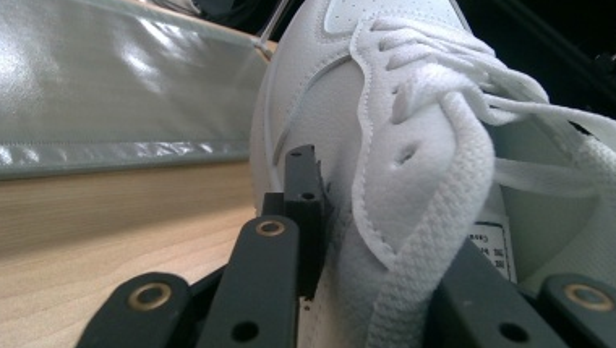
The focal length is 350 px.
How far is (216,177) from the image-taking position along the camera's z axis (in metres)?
0.335

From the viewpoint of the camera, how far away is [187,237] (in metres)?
0.269

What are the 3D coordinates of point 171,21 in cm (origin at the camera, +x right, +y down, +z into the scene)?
(-18.7, -20.8, 48.4)

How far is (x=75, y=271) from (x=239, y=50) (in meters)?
0.434

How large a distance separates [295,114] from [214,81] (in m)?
0.349

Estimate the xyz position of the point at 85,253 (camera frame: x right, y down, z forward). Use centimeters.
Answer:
(-13.8, 4.9, 21.6)

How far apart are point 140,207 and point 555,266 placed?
0.255 m

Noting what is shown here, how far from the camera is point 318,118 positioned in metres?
0.119

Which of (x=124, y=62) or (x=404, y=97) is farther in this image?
(x=124, y=62)

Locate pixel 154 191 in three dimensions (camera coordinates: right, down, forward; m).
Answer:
(-0.122, 0.014, 0.279)

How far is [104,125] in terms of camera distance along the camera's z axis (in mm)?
291

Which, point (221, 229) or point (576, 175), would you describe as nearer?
point (576, 175)

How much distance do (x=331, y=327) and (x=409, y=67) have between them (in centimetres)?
7.1

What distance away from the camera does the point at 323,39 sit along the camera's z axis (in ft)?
0.449

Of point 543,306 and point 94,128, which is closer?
point 543,306

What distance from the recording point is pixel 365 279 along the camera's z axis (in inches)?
2.77

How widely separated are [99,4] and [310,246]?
45.7 cm

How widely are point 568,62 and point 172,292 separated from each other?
3.907 feet

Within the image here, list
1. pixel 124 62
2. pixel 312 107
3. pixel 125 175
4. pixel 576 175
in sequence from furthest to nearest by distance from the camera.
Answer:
pixel 124 62 > pixel 125 175 > pixel 312 107 > pixel 576 175

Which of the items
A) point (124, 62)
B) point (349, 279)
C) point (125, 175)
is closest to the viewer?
point (349, 279)

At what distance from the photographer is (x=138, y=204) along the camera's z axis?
26.3 centimetres

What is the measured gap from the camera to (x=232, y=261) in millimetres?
66

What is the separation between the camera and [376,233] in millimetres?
71
